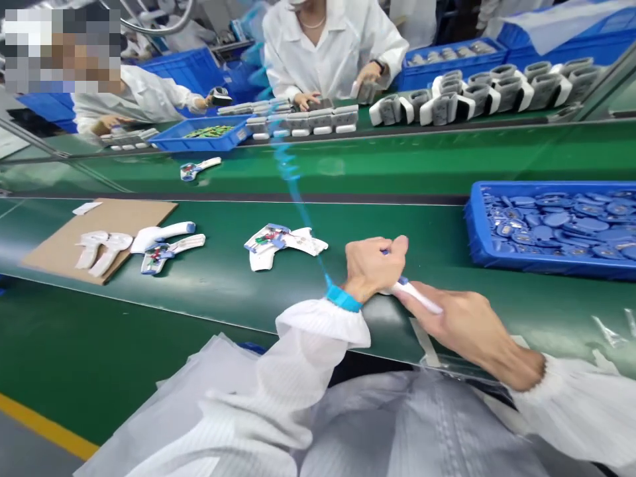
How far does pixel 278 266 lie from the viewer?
1.342 feet

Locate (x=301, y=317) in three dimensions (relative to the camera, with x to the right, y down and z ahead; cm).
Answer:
(-2.1, 12.9, 25.6)

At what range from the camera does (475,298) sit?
0.757ft

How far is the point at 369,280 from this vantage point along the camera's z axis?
0.27m

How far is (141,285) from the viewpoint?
0.46 metres

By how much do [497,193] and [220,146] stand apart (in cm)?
79.3

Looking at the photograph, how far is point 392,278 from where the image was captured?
269 millimetres

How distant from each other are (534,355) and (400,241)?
19.5cm

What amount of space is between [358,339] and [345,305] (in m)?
0.05

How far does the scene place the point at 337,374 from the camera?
412 millimetres

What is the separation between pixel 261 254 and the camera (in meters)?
0.40

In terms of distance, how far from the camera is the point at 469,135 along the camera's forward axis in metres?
0.64

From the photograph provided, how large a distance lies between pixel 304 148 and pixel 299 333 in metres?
0.79

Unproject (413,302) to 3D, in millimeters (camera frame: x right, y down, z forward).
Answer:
(121, 109, 267)

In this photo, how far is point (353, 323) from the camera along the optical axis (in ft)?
0.81

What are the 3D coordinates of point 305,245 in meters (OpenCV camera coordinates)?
(-0.023, 0.016, 0.397)
